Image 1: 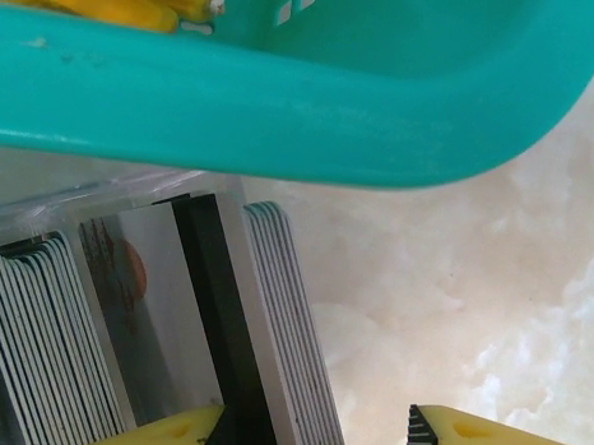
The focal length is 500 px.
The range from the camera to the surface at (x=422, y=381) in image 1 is 18 centimetres.
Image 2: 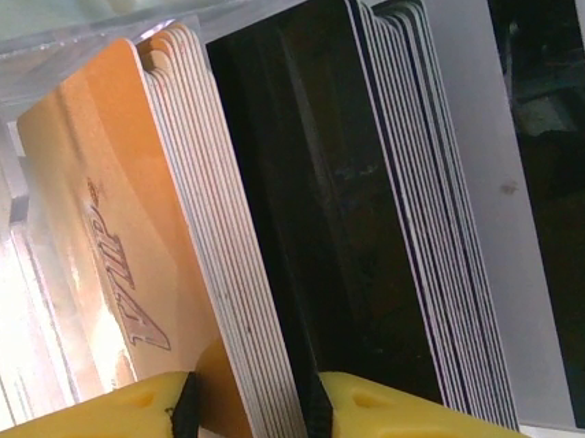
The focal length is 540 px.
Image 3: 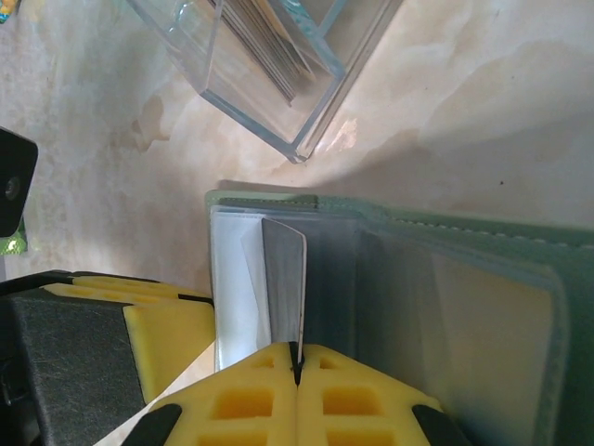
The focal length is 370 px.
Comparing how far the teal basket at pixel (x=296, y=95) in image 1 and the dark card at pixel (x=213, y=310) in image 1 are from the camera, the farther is the dark card.
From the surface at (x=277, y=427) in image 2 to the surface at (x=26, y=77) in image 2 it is 9 centimetres.
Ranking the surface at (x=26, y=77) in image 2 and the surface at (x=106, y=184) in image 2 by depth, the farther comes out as the surface at (x=26, y=77) in image 2.
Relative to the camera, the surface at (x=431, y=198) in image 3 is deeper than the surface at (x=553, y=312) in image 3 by 3 centimetres.
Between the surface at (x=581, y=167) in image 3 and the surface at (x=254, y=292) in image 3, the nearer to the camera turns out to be the surface at (x=581, y=167) in image 3.
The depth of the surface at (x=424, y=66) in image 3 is 10 centimetres.
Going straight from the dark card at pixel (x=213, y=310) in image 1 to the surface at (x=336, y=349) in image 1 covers 9 centimetres.
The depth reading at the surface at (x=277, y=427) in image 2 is 8 centimetres.
